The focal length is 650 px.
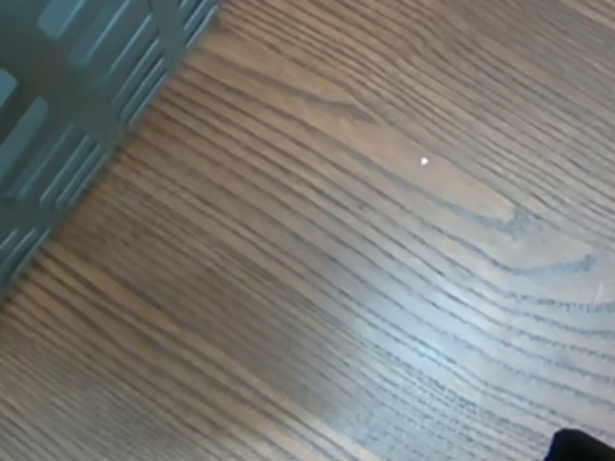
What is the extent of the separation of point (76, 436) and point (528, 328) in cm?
20.1

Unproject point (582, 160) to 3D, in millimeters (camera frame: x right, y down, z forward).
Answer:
(117, -30, 296)

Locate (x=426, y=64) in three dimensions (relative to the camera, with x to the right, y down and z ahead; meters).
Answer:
(0.051, -0.073, 0.294)

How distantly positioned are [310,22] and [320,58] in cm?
1.7

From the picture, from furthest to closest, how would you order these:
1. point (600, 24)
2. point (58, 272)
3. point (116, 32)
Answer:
point (600, 24), point (58, 272), point (116, 32)

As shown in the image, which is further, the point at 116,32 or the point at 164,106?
the point at 164,106

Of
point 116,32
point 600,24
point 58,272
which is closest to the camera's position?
point 116,32

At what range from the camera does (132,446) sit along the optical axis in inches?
10.83

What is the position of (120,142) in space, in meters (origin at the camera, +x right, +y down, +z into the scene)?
(-0.083, -0.039, 0.281)

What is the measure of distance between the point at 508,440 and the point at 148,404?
15.4 cm

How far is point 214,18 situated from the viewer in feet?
0.950

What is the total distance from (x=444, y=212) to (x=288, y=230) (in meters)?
0.068

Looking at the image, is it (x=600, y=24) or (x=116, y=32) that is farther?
(x=600, y=24)

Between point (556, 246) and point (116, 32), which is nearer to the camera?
point (116, 32)

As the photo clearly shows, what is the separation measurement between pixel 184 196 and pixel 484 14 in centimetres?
15.5

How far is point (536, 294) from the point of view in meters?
0.291

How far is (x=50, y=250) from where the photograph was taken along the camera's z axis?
27.7 cm

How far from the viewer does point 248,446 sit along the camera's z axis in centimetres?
27.9

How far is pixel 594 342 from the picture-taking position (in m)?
0.291

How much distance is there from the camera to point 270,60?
11.40 inches

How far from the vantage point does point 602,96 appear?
29.9 cm

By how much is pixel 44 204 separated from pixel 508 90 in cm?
20.2

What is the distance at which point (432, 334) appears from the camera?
0.287 metres
